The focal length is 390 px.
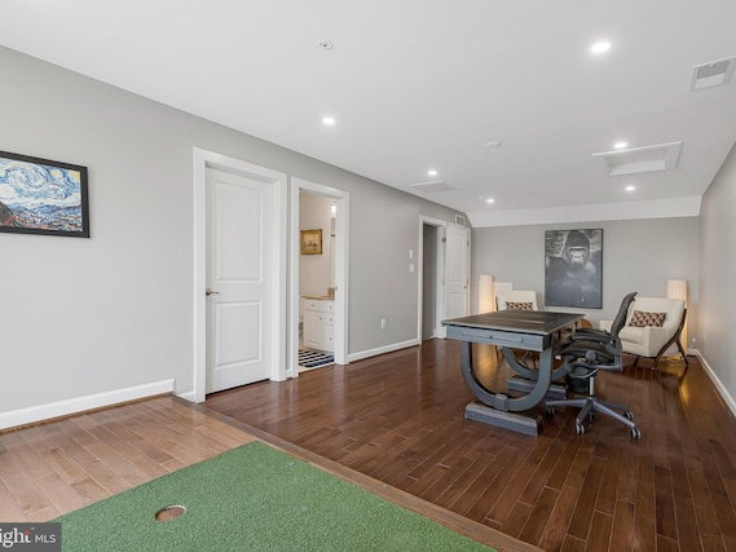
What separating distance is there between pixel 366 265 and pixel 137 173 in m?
2.76

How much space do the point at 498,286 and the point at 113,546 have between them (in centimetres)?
674

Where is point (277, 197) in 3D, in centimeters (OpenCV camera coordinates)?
(-90, -79, 392)

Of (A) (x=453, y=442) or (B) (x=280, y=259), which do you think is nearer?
(A) (x=453, y=442)

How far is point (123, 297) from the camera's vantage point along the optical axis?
112 inches

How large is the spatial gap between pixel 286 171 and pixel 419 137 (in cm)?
140

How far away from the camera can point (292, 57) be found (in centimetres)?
231

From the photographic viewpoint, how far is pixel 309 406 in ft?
10.6

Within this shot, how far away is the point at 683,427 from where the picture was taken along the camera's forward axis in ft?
9.03

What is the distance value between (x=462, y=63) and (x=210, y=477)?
8.73 ft

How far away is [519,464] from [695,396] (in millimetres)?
2545

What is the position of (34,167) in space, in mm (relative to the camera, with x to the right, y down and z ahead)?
(-2038, -665, 2457)

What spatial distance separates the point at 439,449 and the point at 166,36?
114 inches

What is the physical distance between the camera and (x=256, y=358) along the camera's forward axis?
3882 millimetres

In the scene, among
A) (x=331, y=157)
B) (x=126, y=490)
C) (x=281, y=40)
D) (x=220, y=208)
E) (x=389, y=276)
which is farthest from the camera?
(x=389, y=276)

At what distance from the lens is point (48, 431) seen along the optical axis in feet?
8.02

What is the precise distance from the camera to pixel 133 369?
2921 millimetres

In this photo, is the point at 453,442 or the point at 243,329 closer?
the point at 453,442

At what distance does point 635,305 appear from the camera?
544 centimetres

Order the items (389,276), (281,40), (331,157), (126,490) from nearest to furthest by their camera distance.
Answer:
(126,490) < (281,40) < (331,157) < (389,276)

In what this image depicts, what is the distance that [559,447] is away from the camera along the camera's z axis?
7.95 feet

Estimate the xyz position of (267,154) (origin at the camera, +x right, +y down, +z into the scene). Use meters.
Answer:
(-0.97, -1.18, 3.79)

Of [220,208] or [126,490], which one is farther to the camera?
[220,208]
